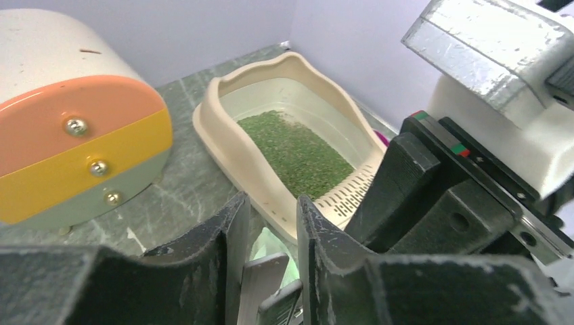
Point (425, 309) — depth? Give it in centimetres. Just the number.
3.0

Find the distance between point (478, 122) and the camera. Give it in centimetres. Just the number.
11.6

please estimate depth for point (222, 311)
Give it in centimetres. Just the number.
8.0

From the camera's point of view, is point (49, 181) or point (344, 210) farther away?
point (344, 210)

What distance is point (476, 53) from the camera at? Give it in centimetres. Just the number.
8.7

